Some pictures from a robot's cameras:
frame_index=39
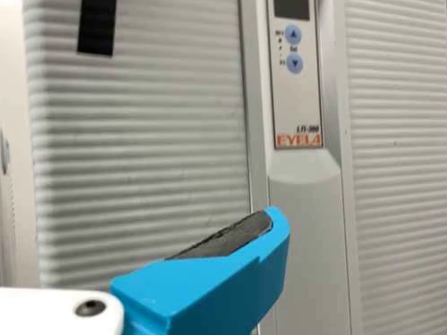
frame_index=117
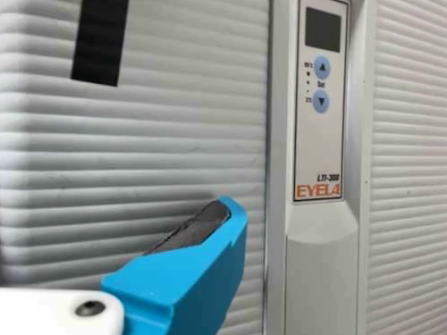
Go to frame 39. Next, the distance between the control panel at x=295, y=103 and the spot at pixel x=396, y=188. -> 7.3 centimetres or so.
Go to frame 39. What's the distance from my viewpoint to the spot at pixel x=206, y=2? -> Roughly 19.3 centimetres from the viewpoint.
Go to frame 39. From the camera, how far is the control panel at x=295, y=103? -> Approximately 20.7 centimetres.
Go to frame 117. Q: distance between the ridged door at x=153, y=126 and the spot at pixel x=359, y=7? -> My estimate is 11.1 centimetres.
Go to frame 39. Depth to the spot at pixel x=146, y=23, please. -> It's 18.4 centimetres away.
